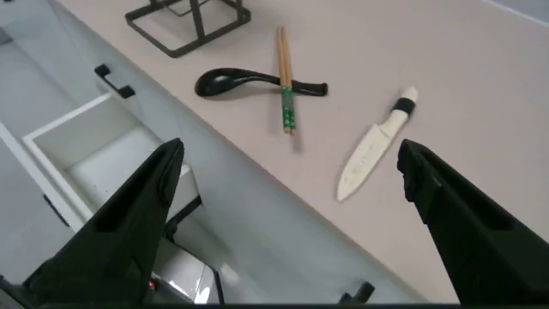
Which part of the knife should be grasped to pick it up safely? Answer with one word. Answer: Handle
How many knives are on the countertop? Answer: There is one knife on the countertop.
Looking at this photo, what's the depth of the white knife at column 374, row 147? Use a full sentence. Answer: The white knife at column 374, row 147 has a depth from the camera of 0.309 meters.
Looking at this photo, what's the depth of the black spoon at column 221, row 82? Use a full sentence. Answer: The camera's distance to the black spoon at column 221, row 82 comes out to 0.333 meters.
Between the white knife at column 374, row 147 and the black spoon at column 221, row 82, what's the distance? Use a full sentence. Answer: The black spoon at column 221, row 82 lies at a distance from the white knife at column 374, row 147 of about 0.191 meters.
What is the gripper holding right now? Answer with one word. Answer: Nothing
